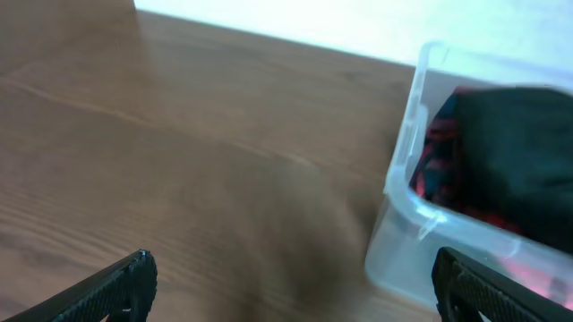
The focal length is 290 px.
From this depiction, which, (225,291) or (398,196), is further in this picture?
(225,291)

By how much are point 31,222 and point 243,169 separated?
0.220 m

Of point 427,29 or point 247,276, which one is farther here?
point 427,29

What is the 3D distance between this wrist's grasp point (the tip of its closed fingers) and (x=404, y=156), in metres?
0.135

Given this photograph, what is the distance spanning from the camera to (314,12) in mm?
573

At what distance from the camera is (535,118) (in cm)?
23.1

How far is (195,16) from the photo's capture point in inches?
25.26

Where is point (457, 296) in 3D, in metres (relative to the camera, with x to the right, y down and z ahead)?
(0.048, 0.038, 0.081)

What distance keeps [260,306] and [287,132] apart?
0.232 meters

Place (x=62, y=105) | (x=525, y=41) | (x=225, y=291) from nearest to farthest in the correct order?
1. (x=225, y=291)
2. (x=62, y=105)
3. (x=525, y=41)

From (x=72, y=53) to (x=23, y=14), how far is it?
0.193m

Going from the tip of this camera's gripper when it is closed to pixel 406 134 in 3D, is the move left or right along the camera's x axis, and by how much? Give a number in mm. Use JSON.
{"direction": "right", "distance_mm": 88}

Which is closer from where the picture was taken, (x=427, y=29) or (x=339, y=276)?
(x=339, y=276)

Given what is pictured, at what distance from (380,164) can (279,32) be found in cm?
39.1

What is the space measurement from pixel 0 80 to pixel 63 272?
37.3 cm

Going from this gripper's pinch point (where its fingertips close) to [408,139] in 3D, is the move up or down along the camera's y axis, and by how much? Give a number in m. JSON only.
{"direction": "up", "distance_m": 0.050}

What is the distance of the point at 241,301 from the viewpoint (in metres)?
0.253

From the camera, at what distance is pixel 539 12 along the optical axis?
0.485 meters

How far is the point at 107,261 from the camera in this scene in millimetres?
267

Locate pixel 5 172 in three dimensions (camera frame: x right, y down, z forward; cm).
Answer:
(-32.0, 1.2, 32.5)

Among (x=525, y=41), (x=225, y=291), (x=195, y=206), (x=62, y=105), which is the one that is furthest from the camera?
(x=525, y=41)

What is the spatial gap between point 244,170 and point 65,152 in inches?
8.72

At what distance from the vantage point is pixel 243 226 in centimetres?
30.4

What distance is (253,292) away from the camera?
0.850 ft

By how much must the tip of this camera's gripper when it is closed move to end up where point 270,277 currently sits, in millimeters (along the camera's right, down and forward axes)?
(-15, 74, 174)

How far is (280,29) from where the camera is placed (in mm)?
614

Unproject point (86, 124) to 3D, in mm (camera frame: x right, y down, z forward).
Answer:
(-274, -50, 390)
